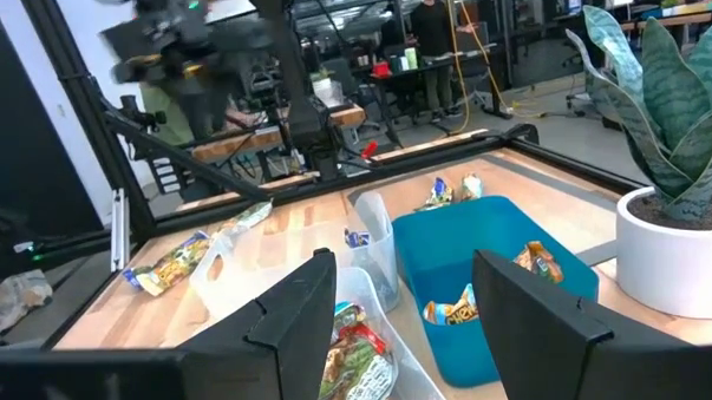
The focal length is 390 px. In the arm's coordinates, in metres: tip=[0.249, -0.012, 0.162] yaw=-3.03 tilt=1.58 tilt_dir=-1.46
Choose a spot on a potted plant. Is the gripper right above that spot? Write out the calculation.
Potted plant: pixel (685, 230)
Where the gripper would land: below the picture
Error right in the picture ~ 0.192 m
Error up in the picture ~ 0.155 m
Picture right, in the arm's axes = (cos(yaw), sin(yaw)) = (cos(-3.03), sin(-3.03)) = (-0.994, -0.111)
Picture up, in the arm's axes = (-sin(yaw), cos(yaw)) = (0.111, -0.994)
Move = error right * picture right + error up * picture up = 0.192 * (-0.994, -0.111) + 0.155 * (0.111, -0.994) = (-0.174, -0.175) m
Target = tip + move = (0.249, -0.012) + (-0.174, -0.175) = (0.075, -0.187) m
Distance to move = sqrt((-0.174)**2 + (-0.175)**2) = 0.247 m
Lined up (within 0.02 m)? 0.247 >= 0.02, so no
